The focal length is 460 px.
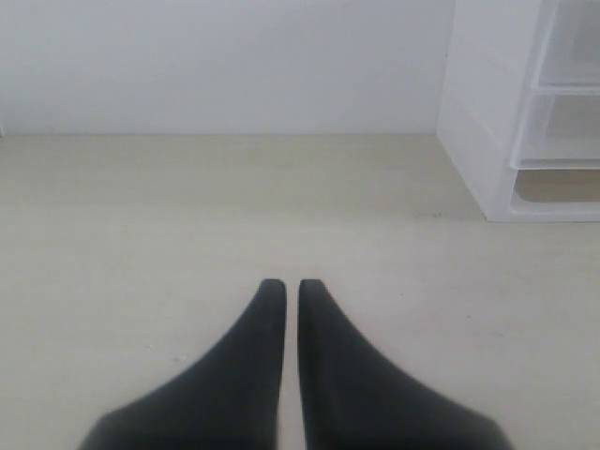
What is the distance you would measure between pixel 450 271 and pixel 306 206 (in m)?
0.162

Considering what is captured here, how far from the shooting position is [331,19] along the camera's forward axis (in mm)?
575

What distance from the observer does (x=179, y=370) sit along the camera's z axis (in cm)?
31.4

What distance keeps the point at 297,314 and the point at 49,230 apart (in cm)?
43.9

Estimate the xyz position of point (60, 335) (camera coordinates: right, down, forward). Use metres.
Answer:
(-0.176, 0.097, 0.345)

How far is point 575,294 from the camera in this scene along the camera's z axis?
369 millimetres

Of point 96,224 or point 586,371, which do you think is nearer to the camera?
point 586,371

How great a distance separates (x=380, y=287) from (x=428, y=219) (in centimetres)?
11.8

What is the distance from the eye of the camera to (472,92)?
1.705ft

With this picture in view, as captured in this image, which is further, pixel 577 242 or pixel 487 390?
pixel 577 242

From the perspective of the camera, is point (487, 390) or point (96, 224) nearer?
point (487, 390)

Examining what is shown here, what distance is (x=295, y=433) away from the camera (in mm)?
259

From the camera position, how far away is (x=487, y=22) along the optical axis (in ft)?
1.579

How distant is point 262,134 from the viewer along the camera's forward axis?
65.6 cm

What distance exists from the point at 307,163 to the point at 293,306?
0.482 metres

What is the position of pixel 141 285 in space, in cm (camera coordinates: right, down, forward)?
(-13.2, 6.8, 38.9)

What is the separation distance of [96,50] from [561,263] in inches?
22.69

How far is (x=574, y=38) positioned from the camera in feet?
1.221

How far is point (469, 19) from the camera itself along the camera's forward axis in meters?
0.527

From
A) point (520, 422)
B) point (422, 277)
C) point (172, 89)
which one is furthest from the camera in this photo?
point (172, 89)

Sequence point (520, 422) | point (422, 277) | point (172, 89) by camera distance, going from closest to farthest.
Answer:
point (520, 422), point (422, 277), point (172, 89)

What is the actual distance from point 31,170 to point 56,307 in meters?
0.277

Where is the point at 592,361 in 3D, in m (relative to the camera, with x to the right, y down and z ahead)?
(0.199, 0.106, 0.315)
